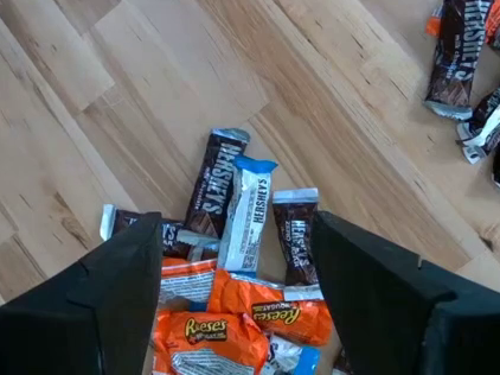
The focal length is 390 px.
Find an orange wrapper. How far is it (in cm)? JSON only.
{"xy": [297, 319], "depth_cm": 25.8}
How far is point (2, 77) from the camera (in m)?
0.317
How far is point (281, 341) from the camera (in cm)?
26.0
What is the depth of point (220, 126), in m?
0.288
